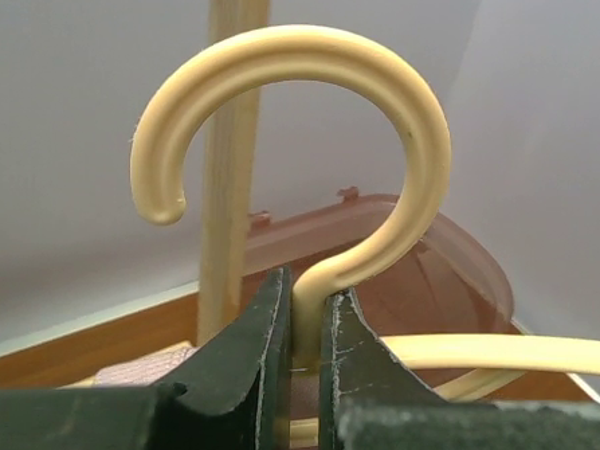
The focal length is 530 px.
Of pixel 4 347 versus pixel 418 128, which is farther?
pixel 4 347

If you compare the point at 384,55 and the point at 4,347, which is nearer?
the point at 384,55

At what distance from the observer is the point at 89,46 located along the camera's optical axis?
1.831 feet

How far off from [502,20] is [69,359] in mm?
801

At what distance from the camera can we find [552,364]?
0.498ft

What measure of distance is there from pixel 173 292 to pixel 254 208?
0.575 feet

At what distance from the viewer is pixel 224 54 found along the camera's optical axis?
96mm

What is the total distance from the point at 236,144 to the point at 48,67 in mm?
317

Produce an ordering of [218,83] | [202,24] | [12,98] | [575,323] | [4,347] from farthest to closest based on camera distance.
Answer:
[575,323]
[4,347]
[202,24]
[12,98]
[218,83]

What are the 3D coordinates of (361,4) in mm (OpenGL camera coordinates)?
(85, 305, -705)

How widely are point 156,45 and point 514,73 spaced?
1.803 feet

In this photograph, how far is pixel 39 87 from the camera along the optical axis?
1.835ft

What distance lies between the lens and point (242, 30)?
0.996 ft

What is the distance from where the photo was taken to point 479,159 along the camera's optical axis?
90.7 centimetres

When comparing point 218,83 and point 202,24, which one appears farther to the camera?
point 202,24

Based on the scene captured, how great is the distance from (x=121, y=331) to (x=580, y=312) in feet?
2.293

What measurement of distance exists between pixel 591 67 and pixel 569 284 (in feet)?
1.115

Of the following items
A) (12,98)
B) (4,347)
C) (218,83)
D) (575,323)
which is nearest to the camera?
(218,83)

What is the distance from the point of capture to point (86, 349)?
0.717 m

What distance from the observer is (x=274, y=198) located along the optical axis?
0.842 m

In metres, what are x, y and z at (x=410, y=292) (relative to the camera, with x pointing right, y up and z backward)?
(0.181, -0.110, -0.856)

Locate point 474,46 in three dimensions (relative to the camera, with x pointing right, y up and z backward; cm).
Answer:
(29.6, 30.4, -85.5)

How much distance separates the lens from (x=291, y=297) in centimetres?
12.7
